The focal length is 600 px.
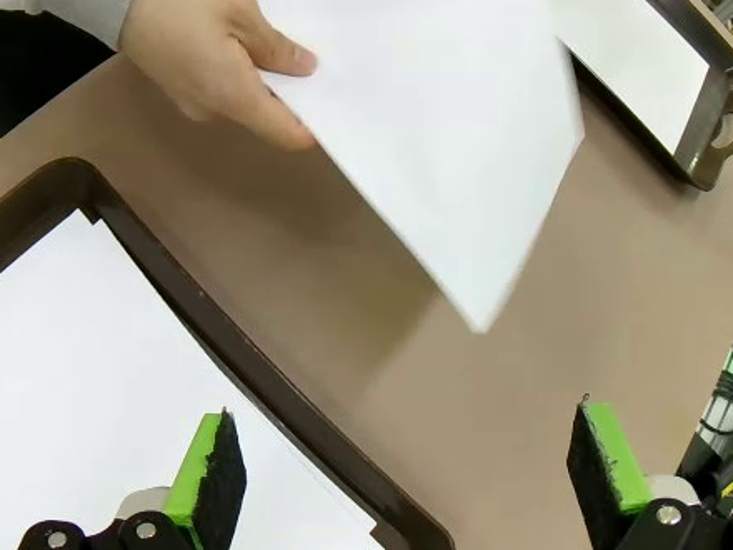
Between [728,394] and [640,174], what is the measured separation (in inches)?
14.50

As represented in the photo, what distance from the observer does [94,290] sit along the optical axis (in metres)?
0.374

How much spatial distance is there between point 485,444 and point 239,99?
0.306 meters

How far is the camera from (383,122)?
32.0 centimetres

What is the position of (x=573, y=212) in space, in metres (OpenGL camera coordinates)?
(0.190, 0.056, -0.528)

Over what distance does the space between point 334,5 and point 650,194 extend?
0.405 metres

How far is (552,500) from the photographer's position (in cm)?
44.1

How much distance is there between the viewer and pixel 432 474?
0.418m

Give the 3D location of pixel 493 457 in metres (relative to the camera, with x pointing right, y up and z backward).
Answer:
(0.095, -0.139, -0.437)

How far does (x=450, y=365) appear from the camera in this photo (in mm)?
447

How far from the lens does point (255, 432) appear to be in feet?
1.254

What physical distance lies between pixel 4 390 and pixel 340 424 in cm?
22.9

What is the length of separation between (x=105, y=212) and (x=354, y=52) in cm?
20.0

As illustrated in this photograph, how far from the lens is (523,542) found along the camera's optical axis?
42.4cm

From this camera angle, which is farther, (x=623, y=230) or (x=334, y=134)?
(x=623, y=230)

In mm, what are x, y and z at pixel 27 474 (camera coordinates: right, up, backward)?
(-215, -129, -327)

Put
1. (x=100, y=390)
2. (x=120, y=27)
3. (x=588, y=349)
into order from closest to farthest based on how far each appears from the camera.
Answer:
(x=120, y=27) < (x=100, y=390) < (x=588, y=349)

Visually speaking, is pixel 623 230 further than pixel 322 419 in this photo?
Yes

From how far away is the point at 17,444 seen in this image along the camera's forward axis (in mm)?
330

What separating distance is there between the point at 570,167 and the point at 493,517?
0.324m

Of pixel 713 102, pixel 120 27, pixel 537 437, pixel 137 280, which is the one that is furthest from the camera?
pixel 713 102

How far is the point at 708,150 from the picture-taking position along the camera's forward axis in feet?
2.010

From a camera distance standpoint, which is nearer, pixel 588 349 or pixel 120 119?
pixel 120 119
